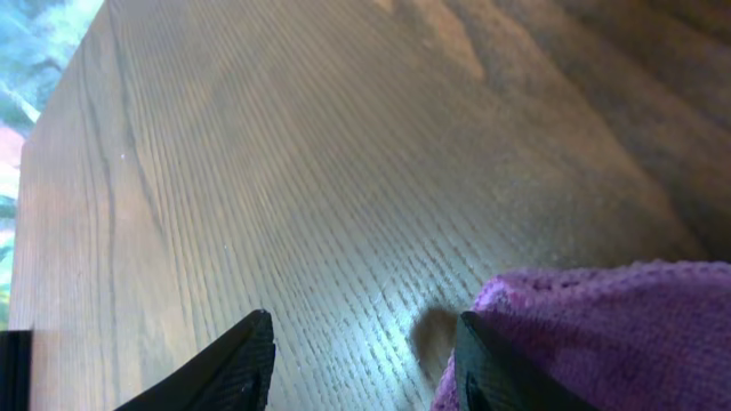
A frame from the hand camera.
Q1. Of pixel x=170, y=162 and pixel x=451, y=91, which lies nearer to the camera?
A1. Pixel x=451, y=91.

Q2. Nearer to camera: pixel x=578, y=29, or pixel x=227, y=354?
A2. Pixel x=227, y=354.

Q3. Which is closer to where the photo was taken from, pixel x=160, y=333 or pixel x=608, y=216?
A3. Pixel x=608, y=216.

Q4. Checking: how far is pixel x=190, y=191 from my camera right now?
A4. 220 millimetres.

